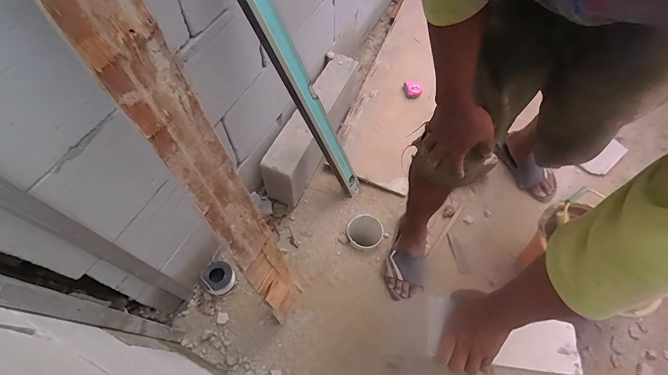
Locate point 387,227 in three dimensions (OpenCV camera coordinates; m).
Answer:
(0.179, 0.131, 1.115)

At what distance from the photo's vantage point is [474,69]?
53.3cm

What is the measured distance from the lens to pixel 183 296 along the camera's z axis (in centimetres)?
97.8

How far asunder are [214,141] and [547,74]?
56.6 cm

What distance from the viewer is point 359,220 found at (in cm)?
112.1

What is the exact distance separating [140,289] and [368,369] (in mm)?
621

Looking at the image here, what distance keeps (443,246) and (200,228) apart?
74.6cm

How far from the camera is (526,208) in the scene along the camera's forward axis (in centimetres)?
116.1

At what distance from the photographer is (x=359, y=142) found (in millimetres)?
1244

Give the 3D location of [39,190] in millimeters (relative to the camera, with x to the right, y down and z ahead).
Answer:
(-402, 4, 473)

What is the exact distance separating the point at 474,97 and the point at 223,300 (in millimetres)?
860

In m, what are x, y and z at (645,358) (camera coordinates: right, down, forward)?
(0.889, 0.487, 0.946)

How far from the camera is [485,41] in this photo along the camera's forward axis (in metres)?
0.511

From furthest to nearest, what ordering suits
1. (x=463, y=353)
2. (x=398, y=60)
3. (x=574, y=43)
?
1. (x=398, y=60)
2. (x=463, y=353)
3. (x=574, y=43)

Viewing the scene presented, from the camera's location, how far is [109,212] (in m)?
0.609

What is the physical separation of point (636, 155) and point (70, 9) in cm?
186.6

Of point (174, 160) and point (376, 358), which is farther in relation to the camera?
point (376, 358)

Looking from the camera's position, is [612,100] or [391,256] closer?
[612,100]

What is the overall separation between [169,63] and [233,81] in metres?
0.330

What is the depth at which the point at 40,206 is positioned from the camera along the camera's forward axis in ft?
1.586

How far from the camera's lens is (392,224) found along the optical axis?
3.673 ft

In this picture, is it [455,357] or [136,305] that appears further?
[136,305]

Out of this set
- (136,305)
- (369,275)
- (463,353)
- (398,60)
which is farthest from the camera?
(398,60)
